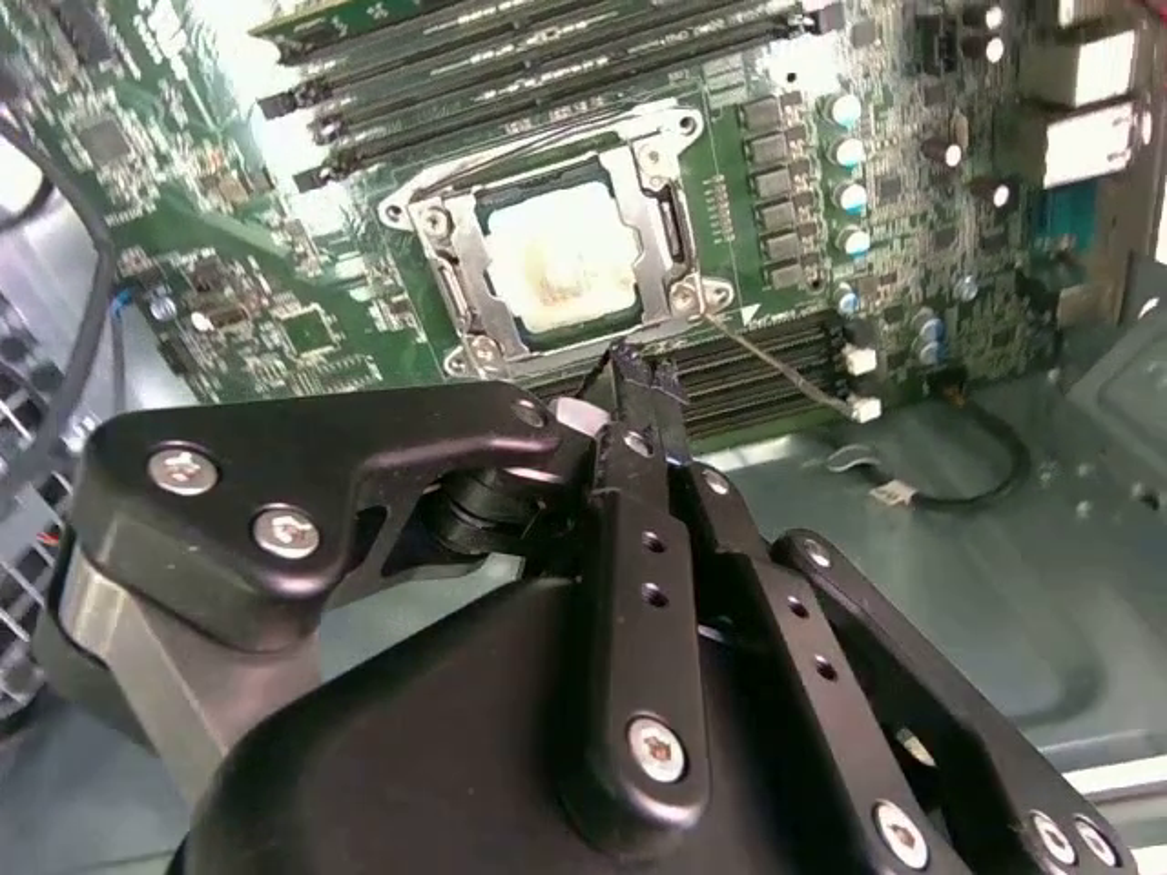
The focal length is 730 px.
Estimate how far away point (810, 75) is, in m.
0.208
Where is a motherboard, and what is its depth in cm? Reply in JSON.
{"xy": [351, 192], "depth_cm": 22.4}
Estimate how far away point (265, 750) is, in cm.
5.5
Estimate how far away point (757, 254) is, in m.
0.237
